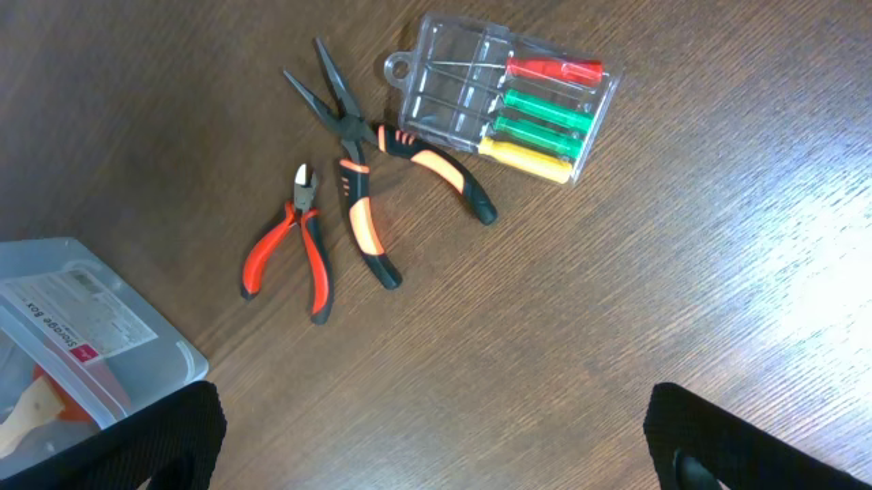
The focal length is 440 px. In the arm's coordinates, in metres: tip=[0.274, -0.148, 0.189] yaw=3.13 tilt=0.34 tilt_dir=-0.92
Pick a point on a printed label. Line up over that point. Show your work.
Printed label: pixel (68, 304)
Where the gripper would land: (499, 247)
Error right in the picture ≈ -0.292 m
Error up in the picture ≈ -0.042 m
Picture right, in the arm's axes = (cos(yaw), sin(yaw)) = (cos(3.13), sin(3.13)) = (-1.000, 0.012)
Picture up, in the arm's axes = (-sin(yaw), cos(yaw)) = (-0.012, -1.000)
Move = error right × picture right + error up × picture up = -0.292 × (-1.000, 0.012) + (-0.042) × (-0.012, -1.000) = (0.293, 0.038) m
Goal = tip + move = (0.274, -0.148) + (0.293, 0.038) = (0.567, -0.110) m
Length of the move = √(0.293² + 0.038²) = 0.295 m
Lined up to begin with (within 0.02 m)? 0.295 ≥ 0.02, so no
